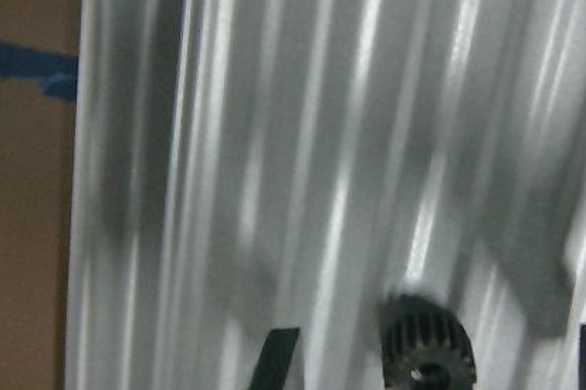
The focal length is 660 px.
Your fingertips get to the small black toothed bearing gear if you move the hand 0.4 cm to the left, 0.8 cm up and 1.2 cm back.
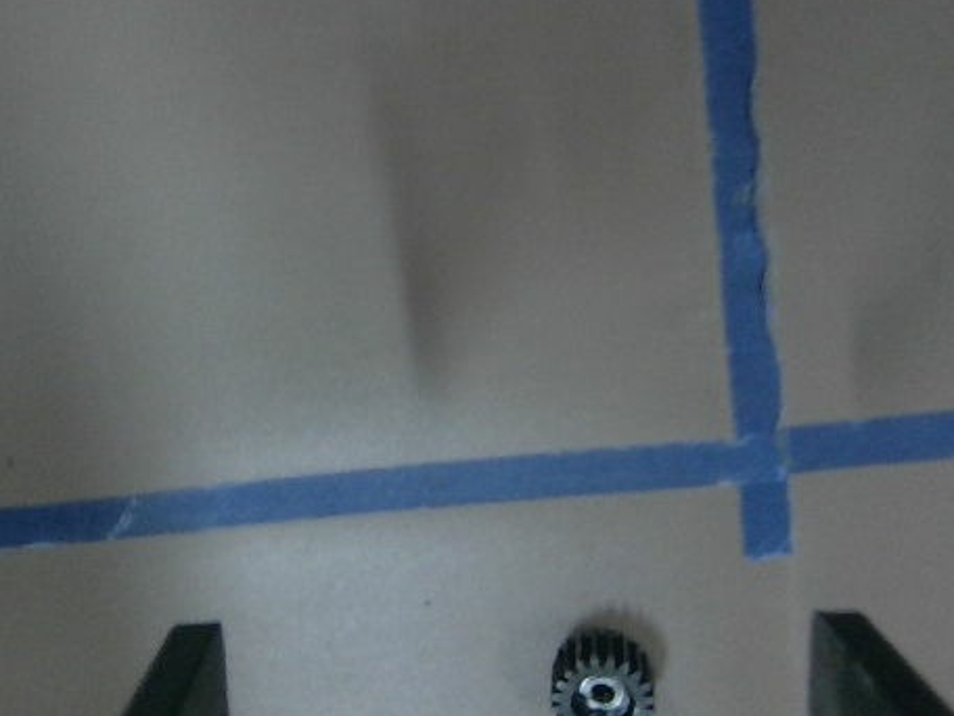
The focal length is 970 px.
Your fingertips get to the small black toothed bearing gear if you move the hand 2.2 cm to the right, 3.0 cm down and 4.4 cm forward.
